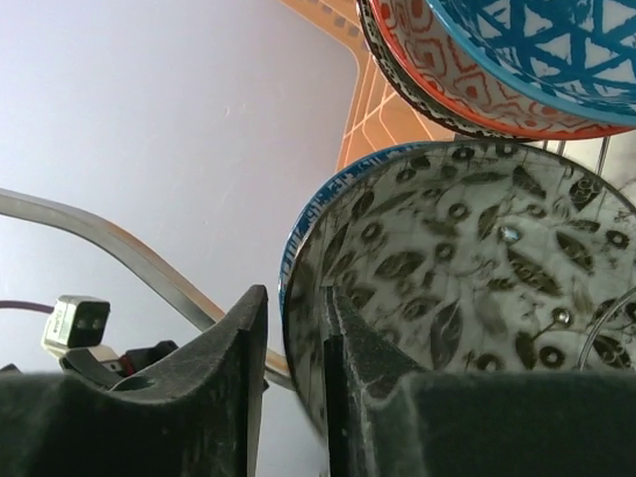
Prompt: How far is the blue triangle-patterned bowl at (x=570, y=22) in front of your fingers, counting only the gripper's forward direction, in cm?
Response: 5.6 centimeters

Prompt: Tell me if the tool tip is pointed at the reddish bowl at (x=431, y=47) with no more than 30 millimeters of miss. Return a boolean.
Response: false

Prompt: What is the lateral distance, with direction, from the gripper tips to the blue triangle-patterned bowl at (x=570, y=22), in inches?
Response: 3.4 inches right

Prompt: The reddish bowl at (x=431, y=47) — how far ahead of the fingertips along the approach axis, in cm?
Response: 5.0 centimeters

